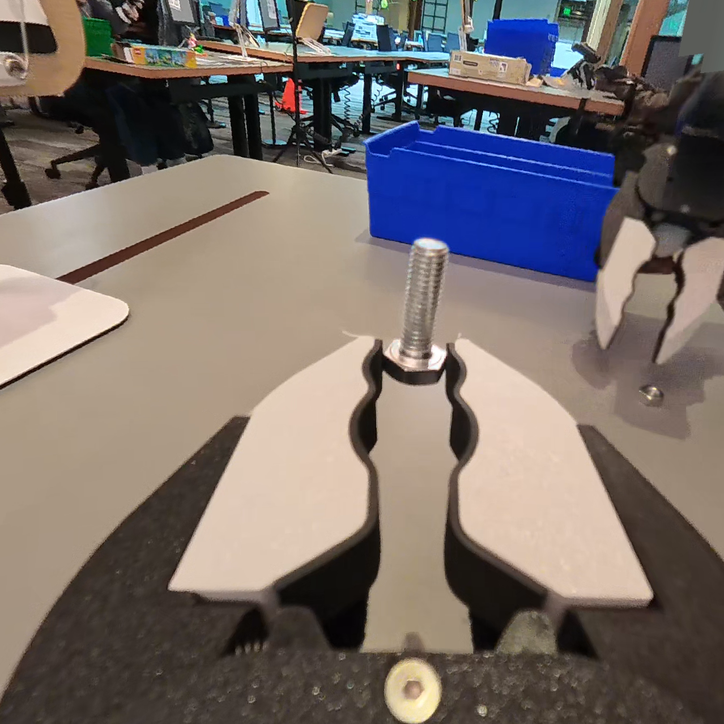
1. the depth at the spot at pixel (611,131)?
~62.4 inches
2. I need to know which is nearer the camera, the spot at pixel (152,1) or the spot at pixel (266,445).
The spot at pixel (266,445)
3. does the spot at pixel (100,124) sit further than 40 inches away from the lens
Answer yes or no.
Yes
